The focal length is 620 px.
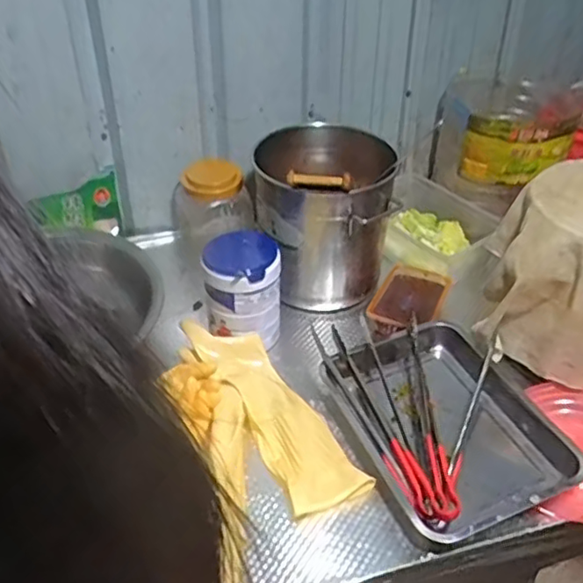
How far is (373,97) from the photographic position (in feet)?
4.289

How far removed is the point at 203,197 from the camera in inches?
45.11

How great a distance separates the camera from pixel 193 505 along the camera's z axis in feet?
2.777

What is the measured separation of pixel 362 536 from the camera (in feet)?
2.617

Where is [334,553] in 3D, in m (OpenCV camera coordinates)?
(0.055, 0.331, 0.783)

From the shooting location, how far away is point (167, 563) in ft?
2.689

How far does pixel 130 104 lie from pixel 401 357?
0.662 meters

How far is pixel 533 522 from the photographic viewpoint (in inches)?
31.57

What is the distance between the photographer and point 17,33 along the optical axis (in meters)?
1.001

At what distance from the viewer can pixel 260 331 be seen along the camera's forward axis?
103.7 centimetres

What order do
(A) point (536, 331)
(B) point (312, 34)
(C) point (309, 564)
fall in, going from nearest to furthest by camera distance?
(C) point (309, 564) → (A) point (536, 331) → (B) point (312, 34)

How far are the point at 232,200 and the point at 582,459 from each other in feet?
2.360

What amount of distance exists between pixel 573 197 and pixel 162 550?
75.7 cm

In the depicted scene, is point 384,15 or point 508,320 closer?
point 508,320

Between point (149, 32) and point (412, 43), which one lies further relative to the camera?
point (412, 43)

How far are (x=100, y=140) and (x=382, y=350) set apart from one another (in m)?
0.641

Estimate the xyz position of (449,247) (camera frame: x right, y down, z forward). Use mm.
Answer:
(314, -88, 1230)

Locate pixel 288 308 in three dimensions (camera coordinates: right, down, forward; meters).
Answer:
(-0.006, 0.031, 1.141)

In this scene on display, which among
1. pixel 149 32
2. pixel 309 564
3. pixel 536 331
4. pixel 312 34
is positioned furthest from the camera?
pixel 312 34

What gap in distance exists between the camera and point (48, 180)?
45.40 inches

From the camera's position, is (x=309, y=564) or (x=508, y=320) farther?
(x=508, y=320)

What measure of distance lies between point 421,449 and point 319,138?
1.793ft

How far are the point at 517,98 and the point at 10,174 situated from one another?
101.3cm
